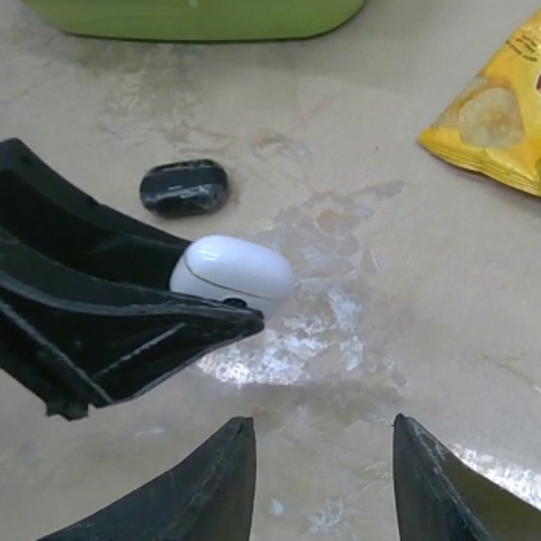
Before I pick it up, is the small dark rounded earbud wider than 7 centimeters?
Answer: No.
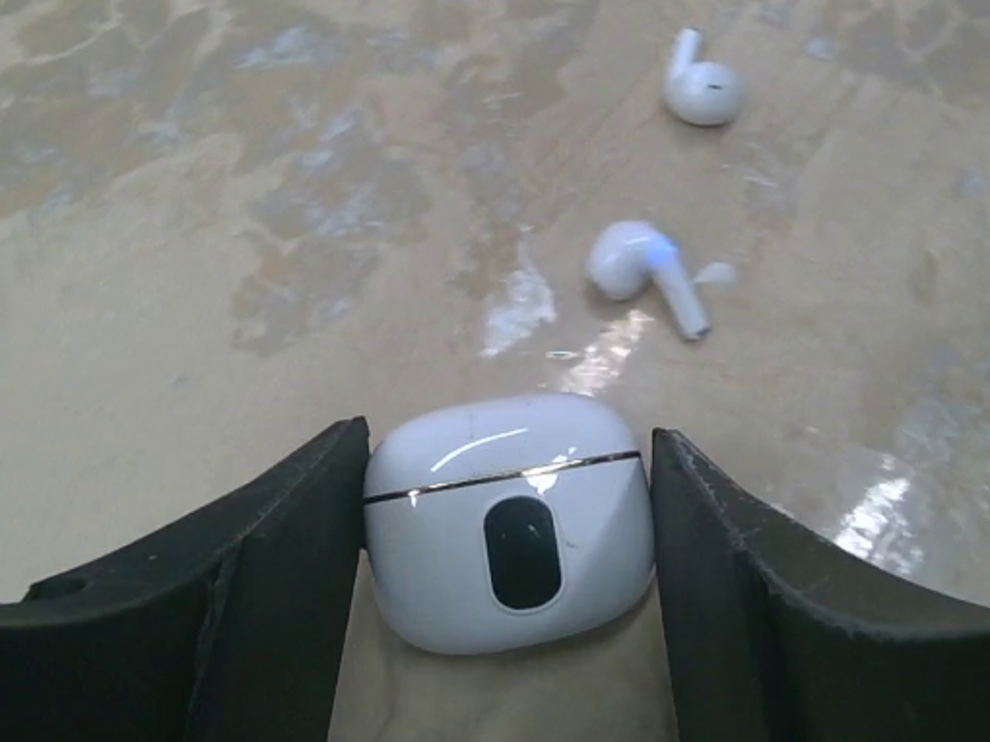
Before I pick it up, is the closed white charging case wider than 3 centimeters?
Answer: Yes.
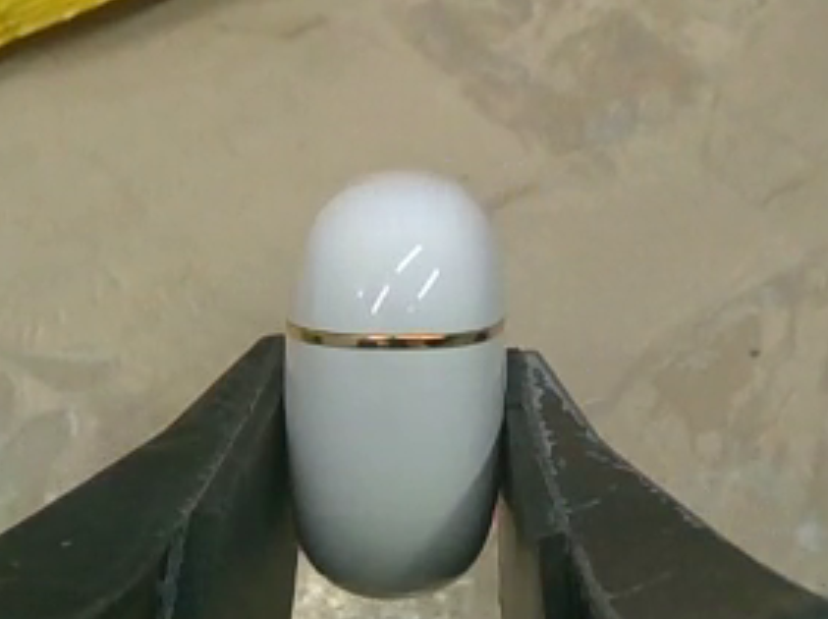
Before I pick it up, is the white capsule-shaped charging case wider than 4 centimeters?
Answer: No.
